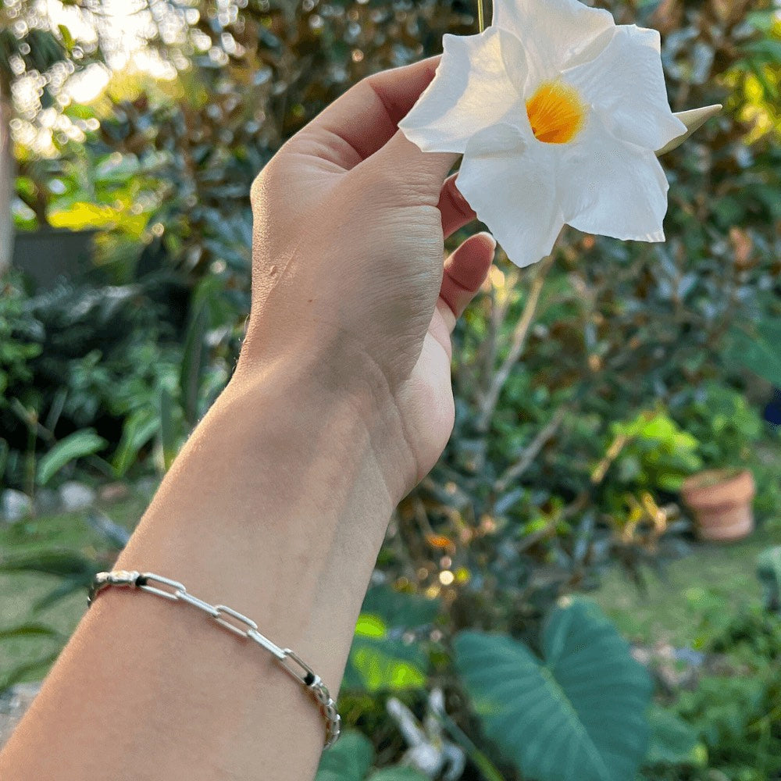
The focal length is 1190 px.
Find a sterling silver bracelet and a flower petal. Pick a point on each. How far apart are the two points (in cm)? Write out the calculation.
Sterling silver bracelet: at (251, 633), depth ≈ 26.8 cm
Flower petal: at (513, 190), depth ≈ 25.0 cm
Difference across the image ≈ 11.2 cm
Depth difference = 26.8 - 25.0 = 1.8 cm
Total distance = √(difference across the image² + depth difference²) = √(11.2² + 1.8²) = 11.3 cm
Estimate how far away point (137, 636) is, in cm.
26.6
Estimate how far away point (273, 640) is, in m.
0.274
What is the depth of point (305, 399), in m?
0.291
